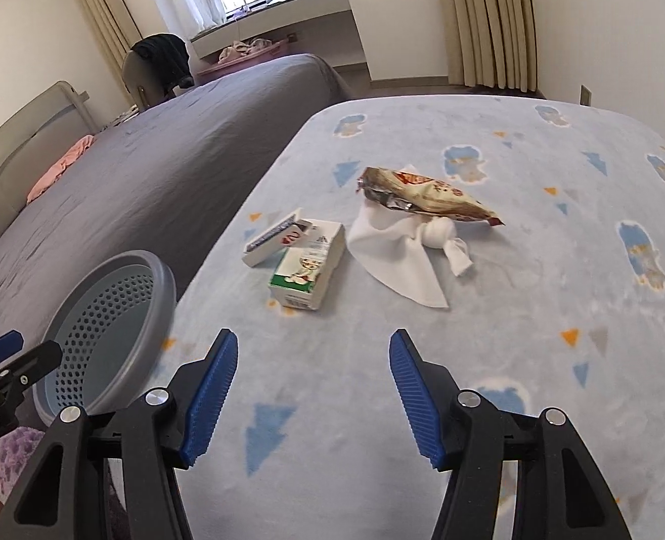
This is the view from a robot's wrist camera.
Q: From the camera, how far is the white tissue at (x=405, y=249) in inches?
A: 9.6
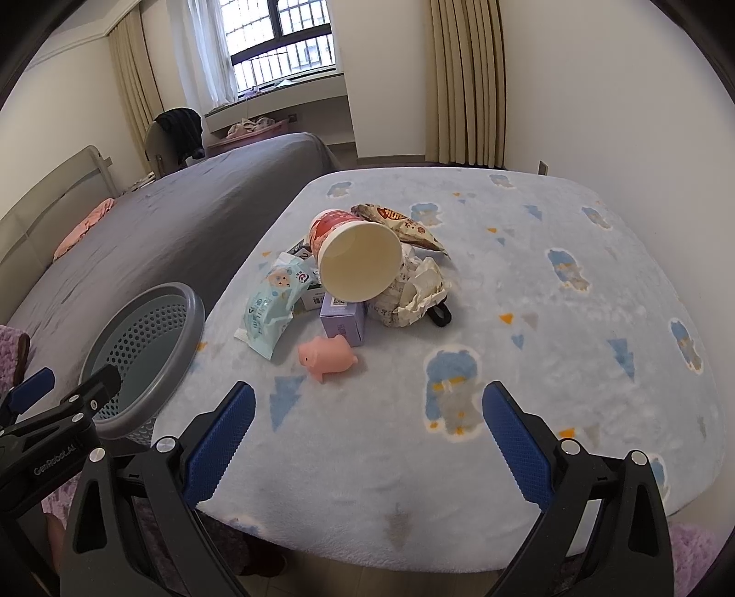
Q: From the camera, how far is the paper cup at (x=354, y=257) in inches?
A: 8.8
